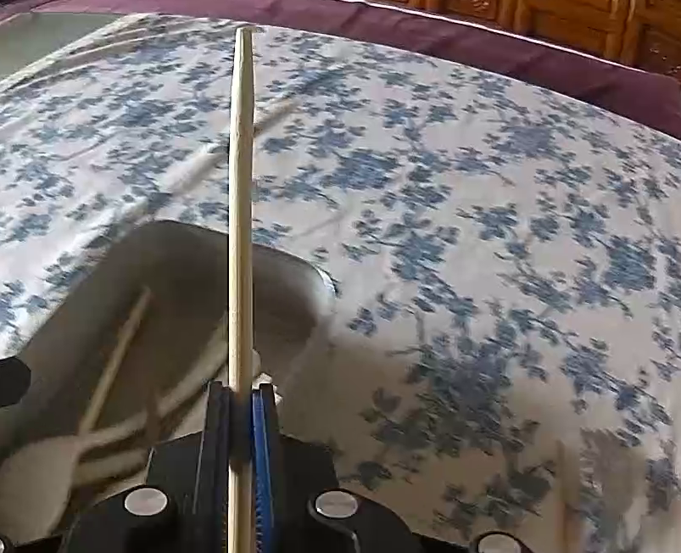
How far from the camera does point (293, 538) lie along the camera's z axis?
7.6cm

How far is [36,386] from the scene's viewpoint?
22.1 centimetres

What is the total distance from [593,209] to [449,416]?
0.813ft

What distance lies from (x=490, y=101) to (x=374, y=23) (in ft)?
1.877

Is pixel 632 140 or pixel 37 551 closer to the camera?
pixel 37 551

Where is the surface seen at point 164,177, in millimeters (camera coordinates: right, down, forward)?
(-139, -80, 396)

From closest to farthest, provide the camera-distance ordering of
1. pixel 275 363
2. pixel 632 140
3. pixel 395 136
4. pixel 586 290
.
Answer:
pixel 275 363
pixel 586 290
pixel 395 136
pixel 632 140

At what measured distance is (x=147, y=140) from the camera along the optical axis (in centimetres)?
43.6

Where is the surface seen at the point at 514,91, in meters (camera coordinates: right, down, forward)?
(0.208, -0.209, 0.557)

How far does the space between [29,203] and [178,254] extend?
0.183 meters

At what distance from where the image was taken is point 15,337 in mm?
274

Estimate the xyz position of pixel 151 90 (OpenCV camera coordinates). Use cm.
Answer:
(-19.7, -20.2, 51.0)

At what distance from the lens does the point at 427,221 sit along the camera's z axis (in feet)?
1.236

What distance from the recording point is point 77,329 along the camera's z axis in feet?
0.801

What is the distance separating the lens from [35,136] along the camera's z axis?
0.439 m

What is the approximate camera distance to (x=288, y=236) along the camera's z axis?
35.6cm

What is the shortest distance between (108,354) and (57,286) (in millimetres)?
79

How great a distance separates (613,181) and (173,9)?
1.037m

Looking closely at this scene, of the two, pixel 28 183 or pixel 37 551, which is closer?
pixel 37 551

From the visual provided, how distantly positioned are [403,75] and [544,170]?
0.679 ft

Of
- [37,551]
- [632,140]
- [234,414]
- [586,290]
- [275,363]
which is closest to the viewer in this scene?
[37,551]

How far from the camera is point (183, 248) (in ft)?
0.930

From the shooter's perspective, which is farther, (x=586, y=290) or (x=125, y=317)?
(x=586, y=290)
